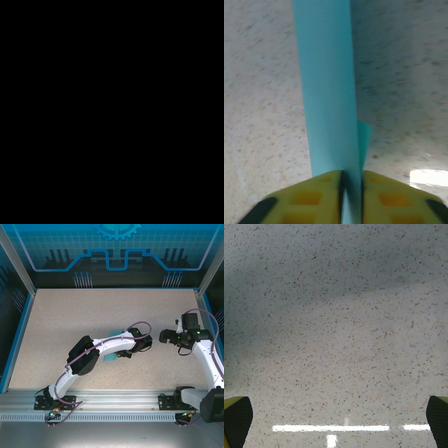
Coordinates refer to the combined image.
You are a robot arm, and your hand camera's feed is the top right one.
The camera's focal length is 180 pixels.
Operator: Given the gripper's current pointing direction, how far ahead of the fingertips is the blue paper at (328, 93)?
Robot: 4.8cm along the approach axis.
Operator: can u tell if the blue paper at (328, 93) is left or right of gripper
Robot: For the blue paper at (328, 93), it's left.
